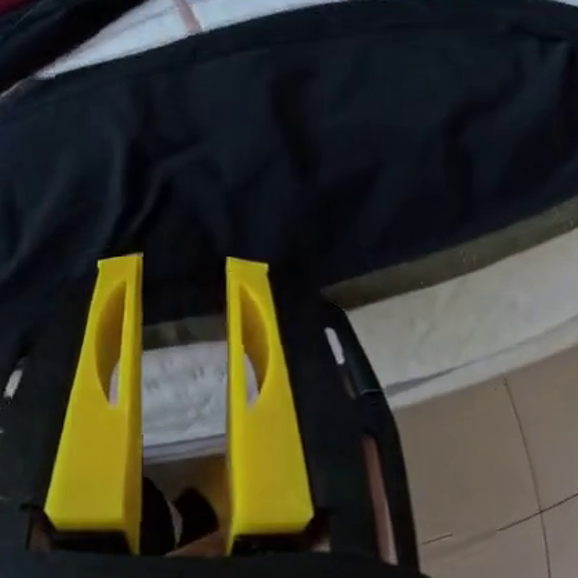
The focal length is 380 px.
From the point at x=477, y=181, how far is the point at x=436, y=291?
A: 3 centimeters
B: 6 centimeters
B
How far off is the point at x=429, y=352 from whoever took this picture?
A: 21 centimeters
B: 40 centimeters
C: 57 centimeters
D: 29 centimeters
A
What's the camera's distance to the point at x=305, y=119?
A: 20 centimeters
B: 32 centimeters
A
What's the camera's distance to the point at x=477, y=181?
A: 18 centimeters
B: 29 centimeters
C: 45 centimeters
A
Compute the norm of the vector from the point at x=305, y=119 to the point at x=505, y=113.
A: 11 centimeters
B: 6 centimeters
C: 3 centimeters
A
What's the depth of the point at x=258, y=429 in this frame?
A: 38 centimeters
B: 13 centimeters
C: 7 centimeters
D: 22 centimeters
C
